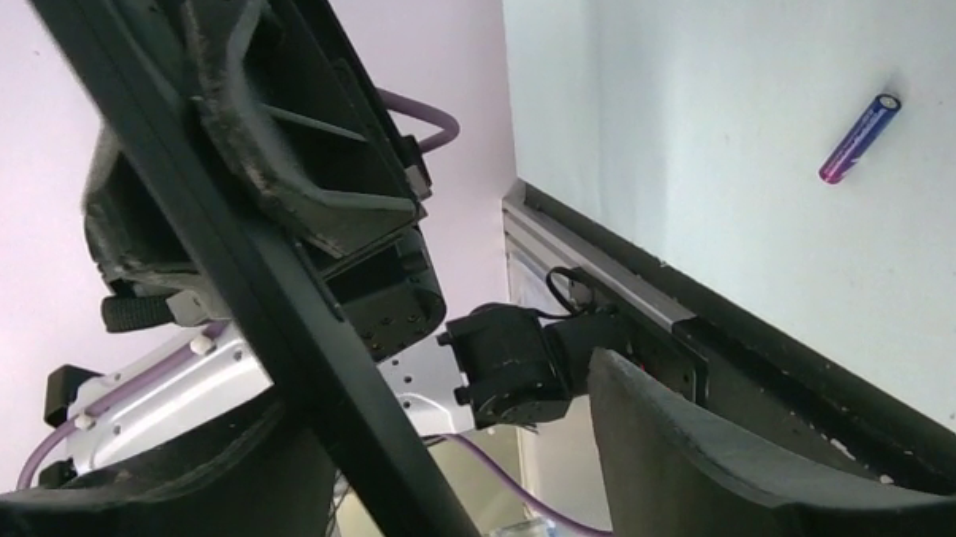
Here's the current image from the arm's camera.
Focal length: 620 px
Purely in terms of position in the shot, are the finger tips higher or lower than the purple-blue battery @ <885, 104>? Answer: lower
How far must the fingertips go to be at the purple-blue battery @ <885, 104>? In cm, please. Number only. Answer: 20.4
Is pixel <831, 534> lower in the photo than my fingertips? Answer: yes
